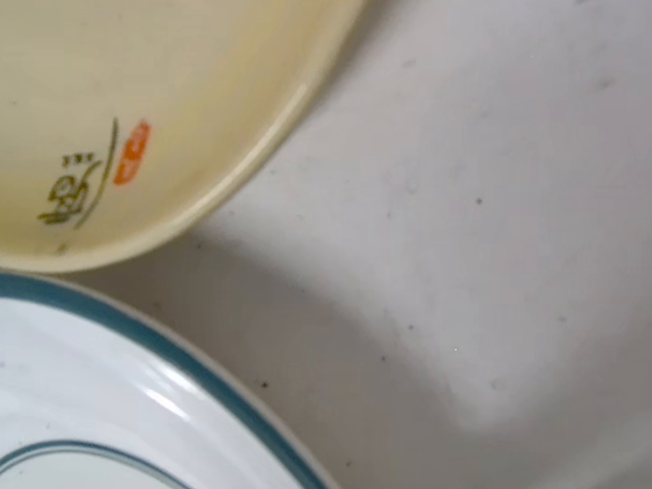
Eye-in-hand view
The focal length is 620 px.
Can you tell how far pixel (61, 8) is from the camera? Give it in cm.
11.8 cm
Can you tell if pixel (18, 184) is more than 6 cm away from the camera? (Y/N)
Y
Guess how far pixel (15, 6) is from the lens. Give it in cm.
12.4 cm
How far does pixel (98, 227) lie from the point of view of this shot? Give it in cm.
10.9 cm
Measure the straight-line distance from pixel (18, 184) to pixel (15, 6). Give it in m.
0.029 m
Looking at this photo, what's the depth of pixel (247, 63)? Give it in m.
0.097 m
